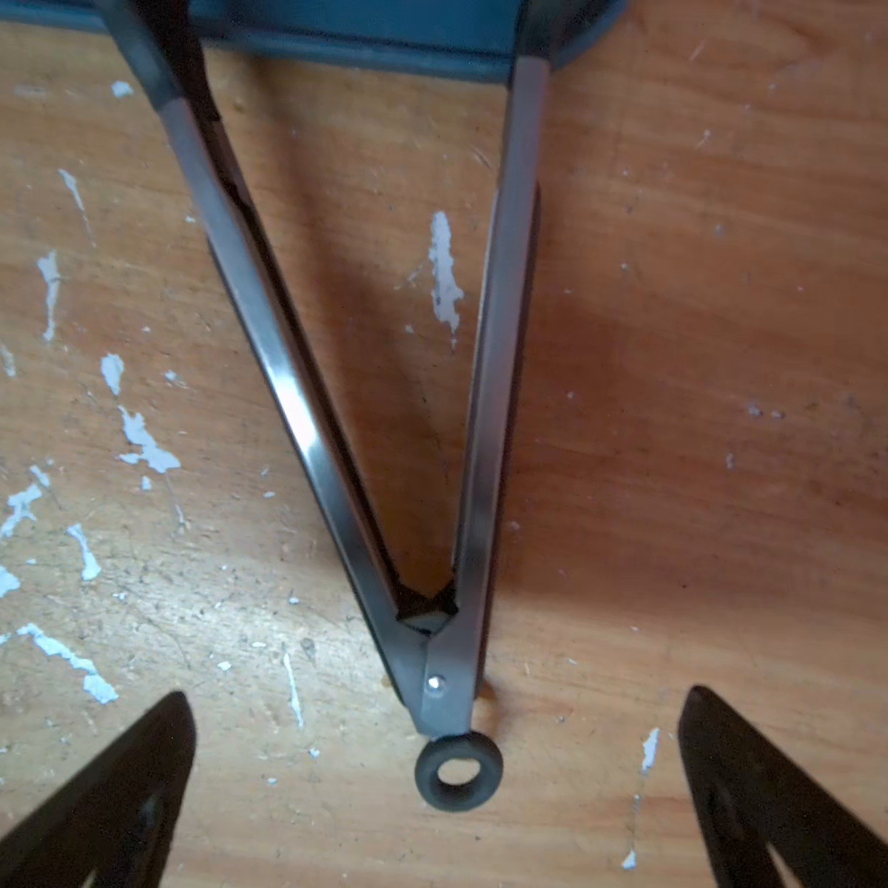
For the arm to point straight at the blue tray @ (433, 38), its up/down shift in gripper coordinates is 11.4 centimeters up.
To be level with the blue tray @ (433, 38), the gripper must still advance 8.9 centimeters.
